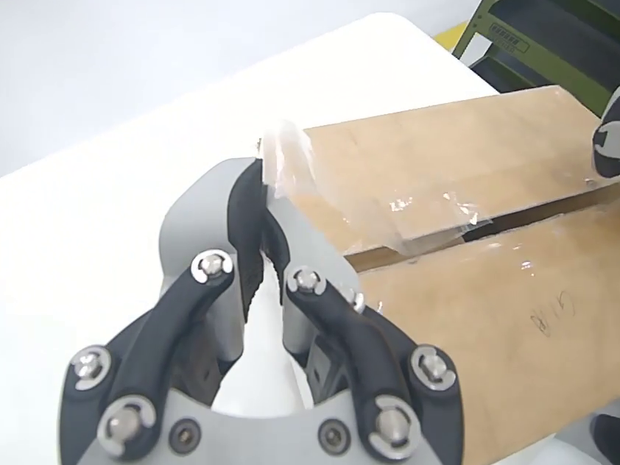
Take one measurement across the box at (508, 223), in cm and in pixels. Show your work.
Physical size: about 23.8 cm
Edges: (436, 107), (616, 397)
Size in the image = sqrt((616 - 436)^2 + (397 - 107)^2) = 341 px
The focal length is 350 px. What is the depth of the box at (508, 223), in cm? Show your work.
Distance from the camera = focal length * physical size / size in the image = 350 * 23.8 / 341 = 24.4 cm
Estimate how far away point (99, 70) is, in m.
1.410
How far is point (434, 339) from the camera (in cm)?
20.8
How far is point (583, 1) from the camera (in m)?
0.949
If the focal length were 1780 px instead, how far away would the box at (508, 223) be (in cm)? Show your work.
Distance from the camera = focal length * physical size / size in the image = 1780 * 23.8 / 341 = 124.2 cm
